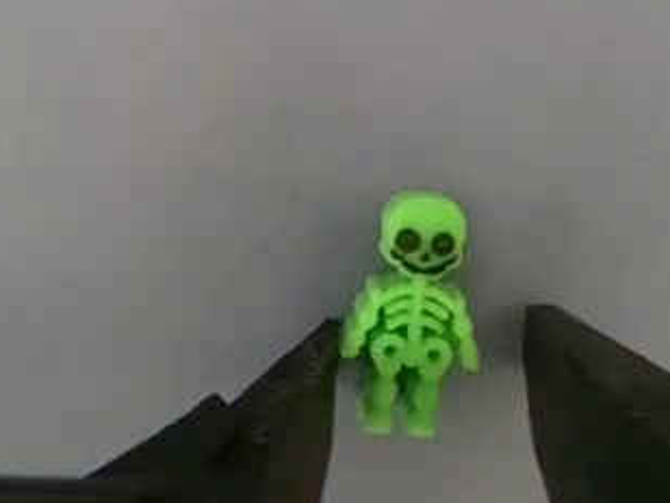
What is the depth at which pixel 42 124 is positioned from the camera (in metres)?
0.097

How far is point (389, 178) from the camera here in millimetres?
102

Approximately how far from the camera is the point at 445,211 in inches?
3.64

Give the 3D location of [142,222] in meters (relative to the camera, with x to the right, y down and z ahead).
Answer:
(-0.028, -0.004, 0.101)

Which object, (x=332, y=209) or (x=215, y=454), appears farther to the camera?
(x=332, y=209)

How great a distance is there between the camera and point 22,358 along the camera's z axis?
0.105m

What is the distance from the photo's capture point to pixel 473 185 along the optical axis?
0.104 metres

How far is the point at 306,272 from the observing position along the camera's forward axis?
0.105 metres

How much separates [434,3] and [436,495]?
0.077 meters

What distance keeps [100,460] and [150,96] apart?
0.185 ft

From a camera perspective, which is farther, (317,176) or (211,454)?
(317,176)

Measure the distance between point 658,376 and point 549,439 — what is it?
0.018m

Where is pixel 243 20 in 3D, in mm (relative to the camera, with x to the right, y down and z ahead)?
(-13, -32, 96)

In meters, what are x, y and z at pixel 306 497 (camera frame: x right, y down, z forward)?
(-0.003, 0.028, 0.083)

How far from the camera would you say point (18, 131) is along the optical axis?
0.319 ft

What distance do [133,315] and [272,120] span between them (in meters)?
0.035

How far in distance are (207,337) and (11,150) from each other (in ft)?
0.126

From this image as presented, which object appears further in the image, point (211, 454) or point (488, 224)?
point (488, 224)

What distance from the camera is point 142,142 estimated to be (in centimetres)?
9.9

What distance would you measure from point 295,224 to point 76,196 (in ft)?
0.103

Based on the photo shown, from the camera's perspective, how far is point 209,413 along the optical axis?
71 millimetres
